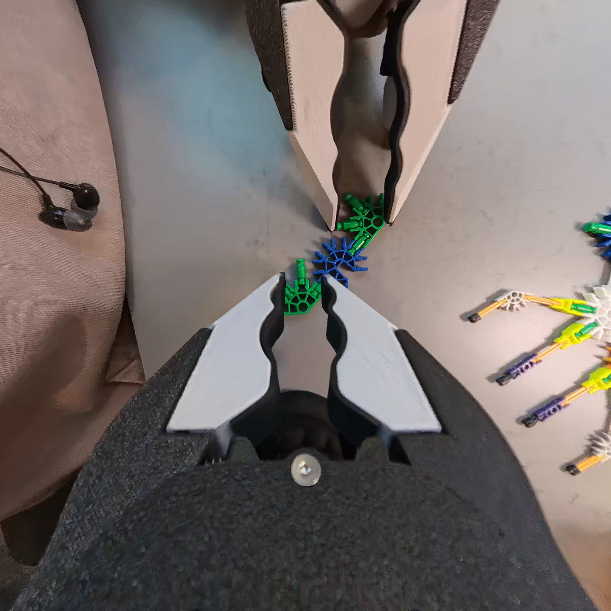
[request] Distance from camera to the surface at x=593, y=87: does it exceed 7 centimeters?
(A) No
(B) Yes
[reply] (B)
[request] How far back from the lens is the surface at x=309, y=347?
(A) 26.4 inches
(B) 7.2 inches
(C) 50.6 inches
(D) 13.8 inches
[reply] (B)
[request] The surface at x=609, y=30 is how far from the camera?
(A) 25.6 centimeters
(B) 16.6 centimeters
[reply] (B)
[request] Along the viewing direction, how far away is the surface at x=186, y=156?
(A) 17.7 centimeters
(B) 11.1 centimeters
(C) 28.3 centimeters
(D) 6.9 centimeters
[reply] (A)
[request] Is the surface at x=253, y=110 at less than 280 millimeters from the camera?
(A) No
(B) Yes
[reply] (B)
